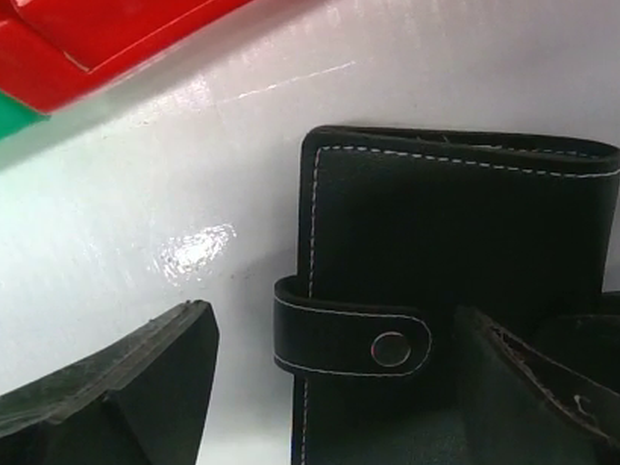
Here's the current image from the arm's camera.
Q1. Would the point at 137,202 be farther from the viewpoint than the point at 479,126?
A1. yes

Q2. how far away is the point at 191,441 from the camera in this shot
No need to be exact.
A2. 5 in

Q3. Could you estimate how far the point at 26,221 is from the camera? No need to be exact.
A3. 7 in

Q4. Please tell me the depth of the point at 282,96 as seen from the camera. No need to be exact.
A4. 6 in

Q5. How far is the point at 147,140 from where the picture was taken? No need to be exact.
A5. 6 in

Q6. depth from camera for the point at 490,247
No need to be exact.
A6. 5 in

